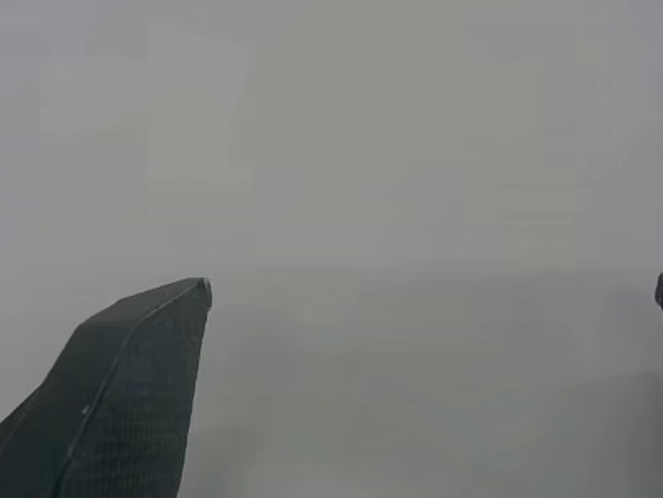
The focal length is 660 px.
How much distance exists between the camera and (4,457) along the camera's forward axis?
5.9 centimetres

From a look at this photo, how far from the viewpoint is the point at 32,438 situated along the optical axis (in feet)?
0.198

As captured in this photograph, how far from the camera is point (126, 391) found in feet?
0.229

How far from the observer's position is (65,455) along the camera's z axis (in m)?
0.059

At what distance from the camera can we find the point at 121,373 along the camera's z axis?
2.69 inches

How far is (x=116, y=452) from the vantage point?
6.7 centimetres
